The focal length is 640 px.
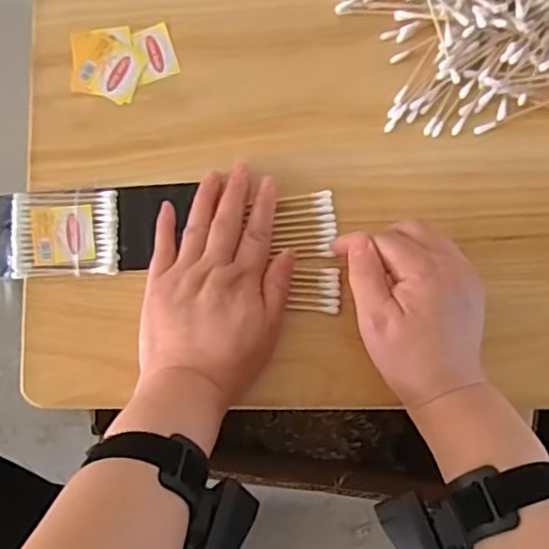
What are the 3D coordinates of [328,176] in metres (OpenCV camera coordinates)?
(0.037, -0.067, 0.472)

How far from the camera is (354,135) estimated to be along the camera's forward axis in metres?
0.481

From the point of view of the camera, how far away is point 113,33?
0.486m

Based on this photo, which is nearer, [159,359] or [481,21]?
[159,359]

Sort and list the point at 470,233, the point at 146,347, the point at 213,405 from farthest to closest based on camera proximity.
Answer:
the point at 470,233
the point at 146,347
the point at 213,405

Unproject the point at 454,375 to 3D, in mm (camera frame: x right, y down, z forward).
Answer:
(107, 61, 387)

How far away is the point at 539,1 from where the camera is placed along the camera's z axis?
48.4 centimetres

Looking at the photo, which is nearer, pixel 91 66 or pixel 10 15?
pixel 91 66

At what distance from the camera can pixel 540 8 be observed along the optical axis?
1.607ft

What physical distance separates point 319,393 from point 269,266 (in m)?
0.094

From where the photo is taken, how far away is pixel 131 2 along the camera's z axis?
0.492m

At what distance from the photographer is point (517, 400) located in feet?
1.503

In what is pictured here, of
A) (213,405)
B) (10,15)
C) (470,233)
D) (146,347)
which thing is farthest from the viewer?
(10,15)

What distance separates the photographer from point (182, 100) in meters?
0.482

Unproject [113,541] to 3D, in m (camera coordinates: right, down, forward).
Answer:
(-0.071, 0.118, 0.263)

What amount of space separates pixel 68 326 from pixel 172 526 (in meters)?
0.190

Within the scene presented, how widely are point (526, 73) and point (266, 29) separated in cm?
18.5

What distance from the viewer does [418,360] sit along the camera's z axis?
1.262ft

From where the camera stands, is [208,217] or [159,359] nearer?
[159,359]

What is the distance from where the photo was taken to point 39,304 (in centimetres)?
43.7

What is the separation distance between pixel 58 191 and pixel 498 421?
1.070ft

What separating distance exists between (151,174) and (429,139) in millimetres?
198
